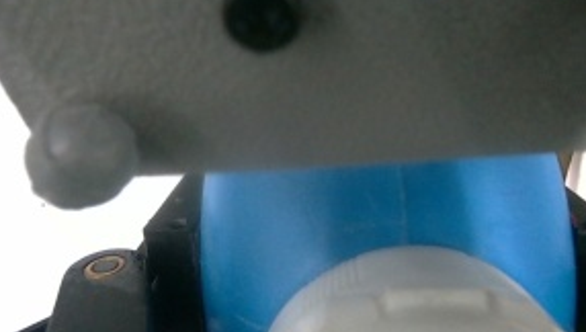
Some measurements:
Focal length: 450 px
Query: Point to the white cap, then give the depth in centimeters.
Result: [427, 330], 5.0 cm
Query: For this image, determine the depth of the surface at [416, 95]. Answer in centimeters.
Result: Around 4.4 cm.
